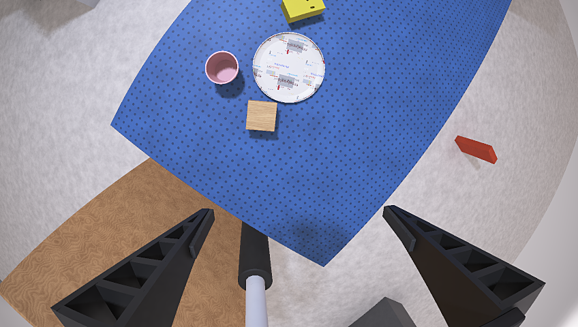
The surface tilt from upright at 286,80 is 90°.
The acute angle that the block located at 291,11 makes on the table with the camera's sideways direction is 22°.
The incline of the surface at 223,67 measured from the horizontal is 0°.
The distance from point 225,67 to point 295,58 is 135 mm.
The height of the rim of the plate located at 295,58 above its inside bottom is 8 mm.
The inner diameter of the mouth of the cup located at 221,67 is 54 mm.
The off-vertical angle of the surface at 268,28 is 90°.
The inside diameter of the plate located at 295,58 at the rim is 138 mm.
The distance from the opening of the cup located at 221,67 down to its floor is 53 mm.
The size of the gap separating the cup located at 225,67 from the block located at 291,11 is 125 mm.
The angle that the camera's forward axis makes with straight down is 18°.
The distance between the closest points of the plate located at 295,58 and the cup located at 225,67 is 28 mm.
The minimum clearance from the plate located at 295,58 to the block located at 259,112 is 4 mm.
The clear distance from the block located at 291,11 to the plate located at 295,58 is 21 mm.
